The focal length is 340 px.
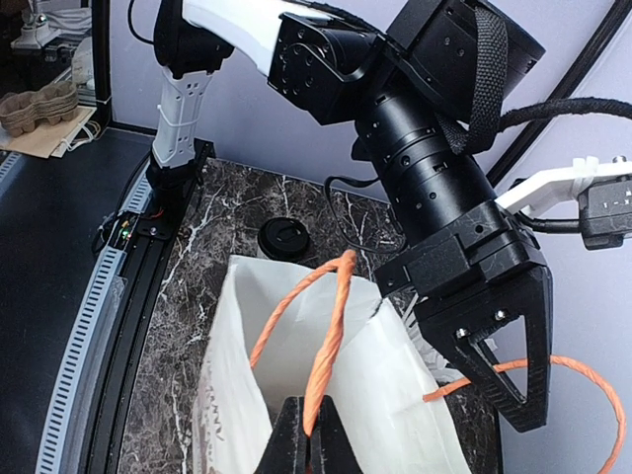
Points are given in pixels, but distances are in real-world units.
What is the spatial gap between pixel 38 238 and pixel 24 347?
0.709ft

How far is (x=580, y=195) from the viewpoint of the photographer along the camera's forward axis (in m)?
0.115

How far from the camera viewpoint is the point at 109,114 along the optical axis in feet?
2.322

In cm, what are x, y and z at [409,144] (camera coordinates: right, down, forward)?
(5.4, -4.9, 16.8)

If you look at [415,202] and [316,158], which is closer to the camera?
[415,202]

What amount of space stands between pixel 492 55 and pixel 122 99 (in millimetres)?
819

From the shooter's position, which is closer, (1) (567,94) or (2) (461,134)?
(2) (461,134)

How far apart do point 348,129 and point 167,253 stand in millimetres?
475

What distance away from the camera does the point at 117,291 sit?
0.512 m

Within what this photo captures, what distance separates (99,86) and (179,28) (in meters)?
0.498

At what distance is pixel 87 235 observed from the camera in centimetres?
55.1

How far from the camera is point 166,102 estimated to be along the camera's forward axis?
0.426m

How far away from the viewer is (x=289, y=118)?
73.2 centimetres

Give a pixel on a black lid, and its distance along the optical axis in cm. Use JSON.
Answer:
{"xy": [283, 238], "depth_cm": 54.3}

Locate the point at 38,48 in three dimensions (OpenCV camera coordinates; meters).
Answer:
(-0.958, -0.672, 0.807)

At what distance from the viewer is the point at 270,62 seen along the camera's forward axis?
0.222m

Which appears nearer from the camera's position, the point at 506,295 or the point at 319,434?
the point at 319,434

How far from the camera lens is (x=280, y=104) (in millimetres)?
703
